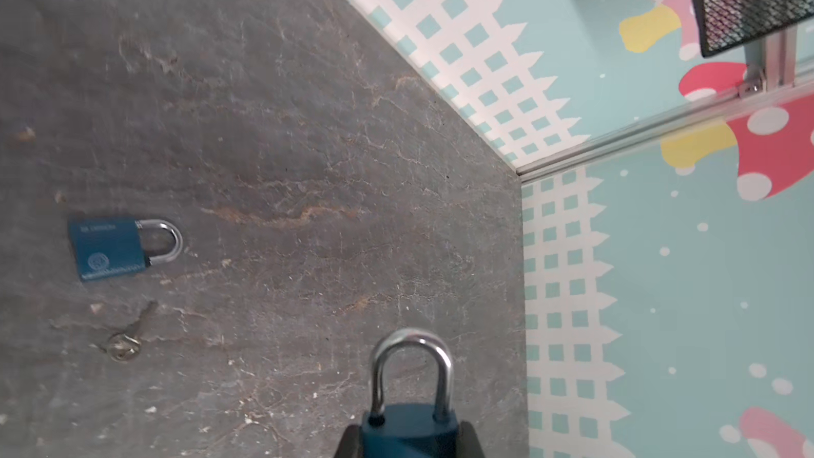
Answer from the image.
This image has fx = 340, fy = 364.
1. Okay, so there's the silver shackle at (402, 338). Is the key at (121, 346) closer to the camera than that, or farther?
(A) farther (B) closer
(A)
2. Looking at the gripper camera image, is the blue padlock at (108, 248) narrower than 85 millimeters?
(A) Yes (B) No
(A)
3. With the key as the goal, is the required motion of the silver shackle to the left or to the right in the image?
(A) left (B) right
(A)
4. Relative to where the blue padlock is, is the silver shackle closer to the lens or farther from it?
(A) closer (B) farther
(A)
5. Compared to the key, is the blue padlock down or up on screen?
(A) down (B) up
(B)
